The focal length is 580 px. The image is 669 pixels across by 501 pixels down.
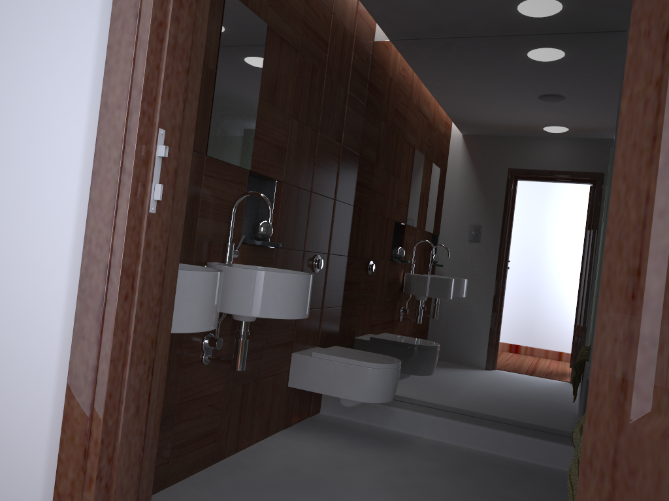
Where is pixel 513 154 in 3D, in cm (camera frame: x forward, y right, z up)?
(328, 101, 55)

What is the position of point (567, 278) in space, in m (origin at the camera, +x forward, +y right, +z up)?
(3.13, 1.26, -0.15)

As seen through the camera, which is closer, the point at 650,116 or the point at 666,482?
the point at 666,482

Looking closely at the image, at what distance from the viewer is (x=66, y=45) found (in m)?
1.04

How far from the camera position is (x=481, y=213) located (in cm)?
333

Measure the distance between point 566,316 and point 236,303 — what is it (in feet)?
6.34

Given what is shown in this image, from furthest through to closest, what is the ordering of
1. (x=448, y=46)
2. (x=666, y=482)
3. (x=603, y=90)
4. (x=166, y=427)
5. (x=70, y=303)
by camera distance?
(x=448, y=46) → (x=603, y=90) → (x=166, y=427) → (x=70, y=303) → (x=666, y=482)

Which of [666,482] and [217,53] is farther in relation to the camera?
[217,53]

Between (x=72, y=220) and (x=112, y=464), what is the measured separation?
419 mm

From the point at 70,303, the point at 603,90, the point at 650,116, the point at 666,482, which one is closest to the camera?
the point at 666,482

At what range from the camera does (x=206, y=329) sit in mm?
1603

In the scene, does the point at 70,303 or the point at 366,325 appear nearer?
the point at 70,303

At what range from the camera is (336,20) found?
10.2 ft

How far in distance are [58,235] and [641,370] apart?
0.92 meters

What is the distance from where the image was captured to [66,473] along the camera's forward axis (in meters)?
0.92

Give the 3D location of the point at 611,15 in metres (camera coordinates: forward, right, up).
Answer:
(2.94, 1.40, 1.19)

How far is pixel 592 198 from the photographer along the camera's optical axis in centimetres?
311

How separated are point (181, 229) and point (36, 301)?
0.28 m

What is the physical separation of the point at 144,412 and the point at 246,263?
5.23 feet

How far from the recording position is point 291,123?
280 centimetres

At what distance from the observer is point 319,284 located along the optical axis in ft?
10.8

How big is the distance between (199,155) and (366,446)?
1.71m

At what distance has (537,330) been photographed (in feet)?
10.4
